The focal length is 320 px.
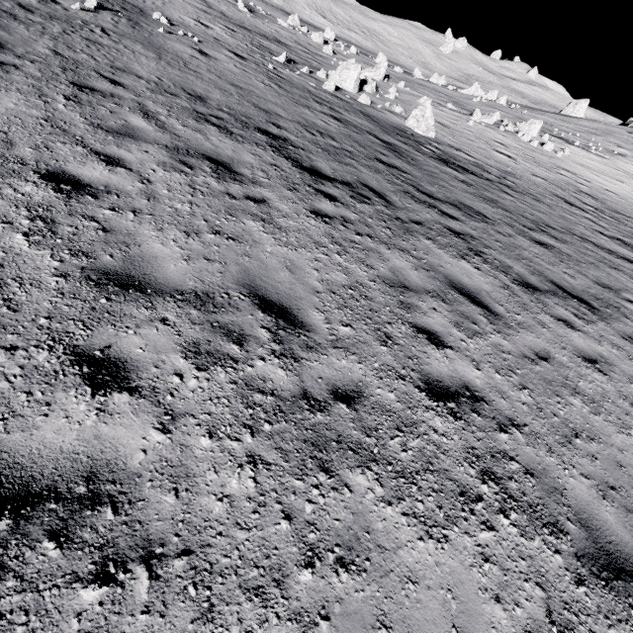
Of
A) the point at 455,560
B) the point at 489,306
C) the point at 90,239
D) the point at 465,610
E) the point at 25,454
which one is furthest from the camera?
the point at 489,306

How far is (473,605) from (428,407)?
1.74 metres

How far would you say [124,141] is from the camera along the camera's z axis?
569 centimetres

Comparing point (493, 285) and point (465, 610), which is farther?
point (493, 285)

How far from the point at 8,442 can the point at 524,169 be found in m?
24.3

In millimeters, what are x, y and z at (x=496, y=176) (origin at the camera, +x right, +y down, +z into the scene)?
(8765, -6833, 15453)

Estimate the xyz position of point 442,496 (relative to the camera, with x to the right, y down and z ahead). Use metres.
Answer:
(1.21, 1.72, 3.03)

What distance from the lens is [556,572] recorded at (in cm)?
289

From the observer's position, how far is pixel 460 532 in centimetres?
284

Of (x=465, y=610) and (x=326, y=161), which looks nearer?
(x=465, y=610)

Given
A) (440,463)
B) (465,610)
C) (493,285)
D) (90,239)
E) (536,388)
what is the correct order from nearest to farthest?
(465,610), (440,463), (90,239), (536,388), (493,285)

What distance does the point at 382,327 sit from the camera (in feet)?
14.8

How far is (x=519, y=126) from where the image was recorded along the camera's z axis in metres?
28.5

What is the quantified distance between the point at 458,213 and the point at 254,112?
695 centimetres

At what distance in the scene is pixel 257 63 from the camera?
1534 centimetres

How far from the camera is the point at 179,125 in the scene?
706cm

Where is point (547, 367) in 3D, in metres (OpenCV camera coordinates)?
(3.85, 0.85, 5.28)

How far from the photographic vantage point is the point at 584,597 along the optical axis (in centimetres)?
281

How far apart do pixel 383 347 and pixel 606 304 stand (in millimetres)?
8150

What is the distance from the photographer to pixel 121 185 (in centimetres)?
474

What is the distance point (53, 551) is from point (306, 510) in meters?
1.64

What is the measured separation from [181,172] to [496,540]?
671 centimetres

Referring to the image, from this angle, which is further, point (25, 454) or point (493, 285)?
point (493, 285)
